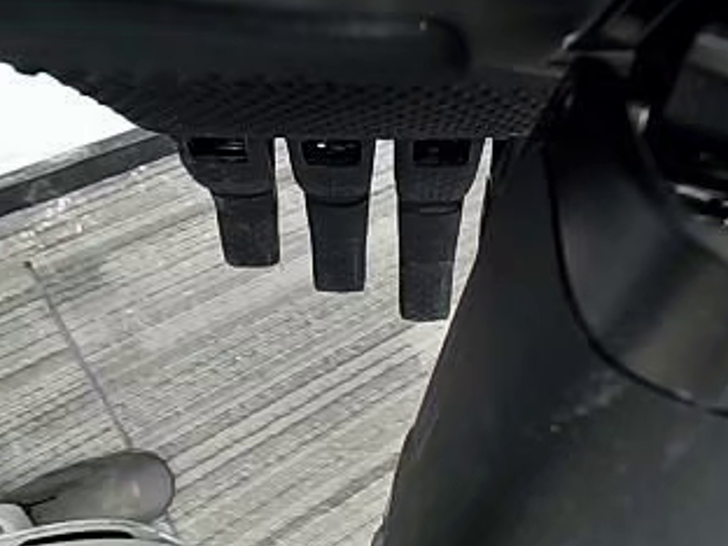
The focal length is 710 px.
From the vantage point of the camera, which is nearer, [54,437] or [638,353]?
[638,353]

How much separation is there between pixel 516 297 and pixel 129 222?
0.583m

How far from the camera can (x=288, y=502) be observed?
0.620 m

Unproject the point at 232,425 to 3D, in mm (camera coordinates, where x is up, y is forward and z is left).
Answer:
(-130, 613, 112)

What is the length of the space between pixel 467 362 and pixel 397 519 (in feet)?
0.084

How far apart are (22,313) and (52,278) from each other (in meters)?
0.035

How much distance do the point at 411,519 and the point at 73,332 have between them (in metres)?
0.553

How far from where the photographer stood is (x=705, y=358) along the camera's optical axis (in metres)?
0.054

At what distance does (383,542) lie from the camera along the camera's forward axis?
0.292 feet

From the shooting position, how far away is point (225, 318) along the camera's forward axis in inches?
24.50

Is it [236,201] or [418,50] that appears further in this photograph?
[236,201]

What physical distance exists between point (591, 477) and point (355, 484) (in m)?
0.606

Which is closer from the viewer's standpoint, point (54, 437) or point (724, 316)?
point (724, 316)

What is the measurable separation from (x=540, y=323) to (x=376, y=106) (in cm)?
3.2

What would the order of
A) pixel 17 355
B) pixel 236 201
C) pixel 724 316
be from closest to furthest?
1. pixel 724 316
2. pixel 236 201
3. pixel 17 355

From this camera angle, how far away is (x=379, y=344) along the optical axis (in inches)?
26.32

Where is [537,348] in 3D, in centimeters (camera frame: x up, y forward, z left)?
(-0.7, 6.2, -1.5)

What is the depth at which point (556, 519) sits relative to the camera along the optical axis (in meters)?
0.066

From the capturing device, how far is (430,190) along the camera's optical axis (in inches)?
5.07

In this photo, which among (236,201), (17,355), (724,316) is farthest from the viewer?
(17,355)

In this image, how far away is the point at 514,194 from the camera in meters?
0.063

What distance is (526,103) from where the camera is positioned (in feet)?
0.241

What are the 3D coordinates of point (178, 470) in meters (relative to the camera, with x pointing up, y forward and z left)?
(-0.162, 0.595, 0.152)
